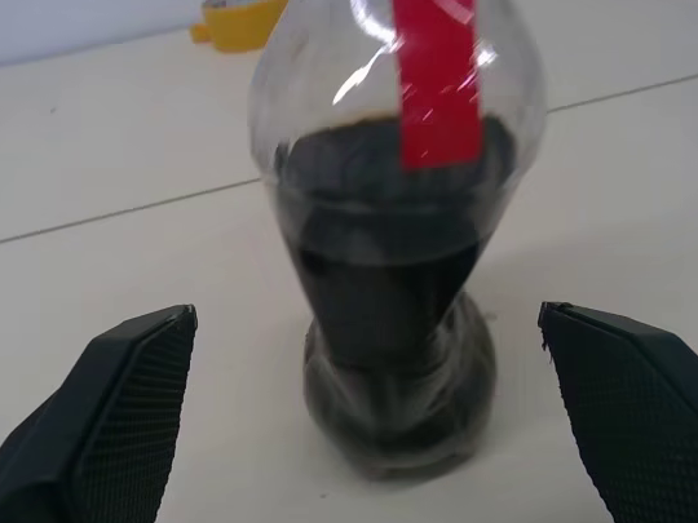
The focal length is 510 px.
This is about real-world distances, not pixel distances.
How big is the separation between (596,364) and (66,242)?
251 mm

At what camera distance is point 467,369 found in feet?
0.440

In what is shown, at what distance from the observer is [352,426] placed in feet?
0.418

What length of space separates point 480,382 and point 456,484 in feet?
0.088

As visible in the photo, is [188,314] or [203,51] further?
[203,51]

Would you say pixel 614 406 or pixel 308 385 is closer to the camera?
pixel 614 406

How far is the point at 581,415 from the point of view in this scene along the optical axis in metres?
0.089

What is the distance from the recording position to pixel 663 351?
2.91 inches

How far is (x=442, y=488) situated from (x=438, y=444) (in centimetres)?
1.3

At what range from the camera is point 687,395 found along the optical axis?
6.6 cm

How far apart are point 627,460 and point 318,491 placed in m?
0.084

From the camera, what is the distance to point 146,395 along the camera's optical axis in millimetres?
73

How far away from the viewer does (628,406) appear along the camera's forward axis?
0.076 m

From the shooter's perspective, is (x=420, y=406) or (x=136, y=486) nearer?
(x=136, y=486)

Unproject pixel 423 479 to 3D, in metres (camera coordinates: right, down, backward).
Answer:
(0.020, 0.058, -0.134)

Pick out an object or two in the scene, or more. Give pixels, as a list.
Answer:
- bottle (397,220)
- drink (381,284)

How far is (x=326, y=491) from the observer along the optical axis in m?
0.135

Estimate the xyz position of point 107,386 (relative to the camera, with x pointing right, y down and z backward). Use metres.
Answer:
(-0.032, 0.016, -0.065)
